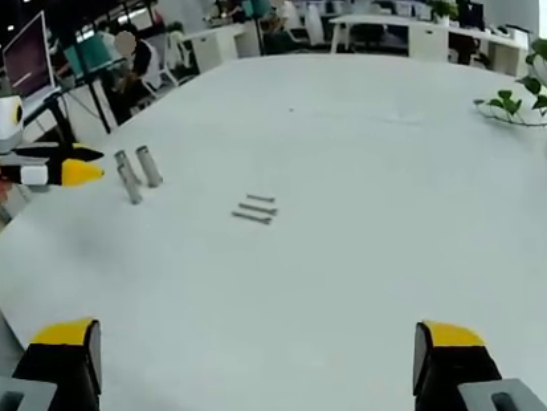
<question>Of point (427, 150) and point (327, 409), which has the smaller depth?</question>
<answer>point (327, 409)</answer>
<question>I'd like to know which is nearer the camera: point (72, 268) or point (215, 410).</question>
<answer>point (215, 410)</answer>
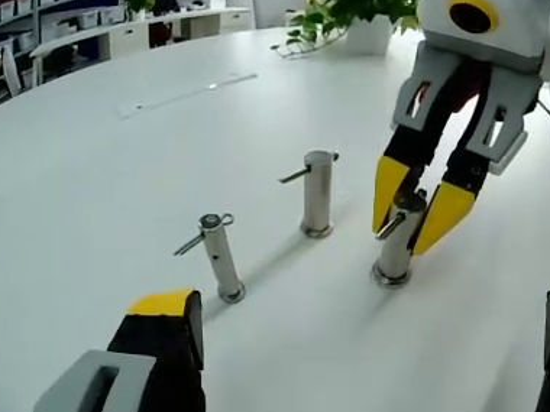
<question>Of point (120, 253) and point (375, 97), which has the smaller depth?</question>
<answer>point (120, 253)</answer>
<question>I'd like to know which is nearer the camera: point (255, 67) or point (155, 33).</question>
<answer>point (255, 67)</answer>
